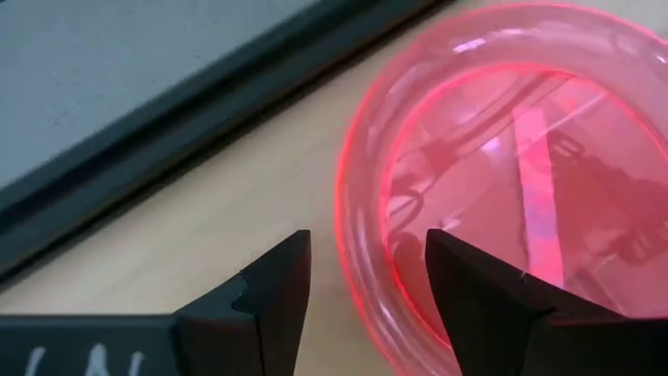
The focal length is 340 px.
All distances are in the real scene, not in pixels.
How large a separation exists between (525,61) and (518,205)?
0.062m

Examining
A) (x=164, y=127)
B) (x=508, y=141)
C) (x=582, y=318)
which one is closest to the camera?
(x=582, y=318)

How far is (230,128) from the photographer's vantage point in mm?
125

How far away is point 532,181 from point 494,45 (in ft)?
0.192

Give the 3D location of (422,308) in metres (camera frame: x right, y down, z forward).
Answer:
(0.030, 0.041, 0.120)

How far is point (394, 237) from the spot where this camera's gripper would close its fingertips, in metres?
0.019

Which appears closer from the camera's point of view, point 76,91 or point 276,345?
point 276,345

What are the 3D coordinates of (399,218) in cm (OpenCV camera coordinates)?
(2.3, 1.0, 12.6)

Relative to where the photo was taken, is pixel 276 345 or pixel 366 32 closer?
pixel 276 345

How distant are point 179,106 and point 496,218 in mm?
122

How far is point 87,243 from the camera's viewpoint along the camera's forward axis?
11.9cm

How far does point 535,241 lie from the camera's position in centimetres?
12.8

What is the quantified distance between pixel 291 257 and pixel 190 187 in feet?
0.206

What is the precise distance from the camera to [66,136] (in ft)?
0.409

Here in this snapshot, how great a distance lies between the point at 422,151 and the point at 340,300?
0.064 meters

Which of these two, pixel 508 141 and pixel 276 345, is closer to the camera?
pixel 276 345

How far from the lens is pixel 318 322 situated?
0.119 m

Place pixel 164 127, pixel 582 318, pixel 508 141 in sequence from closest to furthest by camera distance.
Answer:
pixel 582 318 < pixel 164 127 < pixel 508 141

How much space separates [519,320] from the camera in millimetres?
60

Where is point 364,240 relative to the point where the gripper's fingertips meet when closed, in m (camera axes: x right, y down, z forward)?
(0.000, -0.001, 0.014)

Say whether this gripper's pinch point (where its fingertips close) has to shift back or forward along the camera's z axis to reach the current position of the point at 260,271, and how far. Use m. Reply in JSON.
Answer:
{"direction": "back", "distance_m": 0.035}

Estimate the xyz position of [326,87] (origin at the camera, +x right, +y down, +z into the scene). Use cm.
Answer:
(-0.4, -4.2, 13.4)

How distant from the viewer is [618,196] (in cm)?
13.3

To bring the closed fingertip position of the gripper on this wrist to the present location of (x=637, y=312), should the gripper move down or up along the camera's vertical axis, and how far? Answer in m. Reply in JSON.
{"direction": "down", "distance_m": 0.026}

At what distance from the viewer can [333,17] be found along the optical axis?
0.404 ft

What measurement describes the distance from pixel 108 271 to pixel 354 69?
11.8cm

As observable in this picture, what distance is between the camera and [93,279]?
0.117m
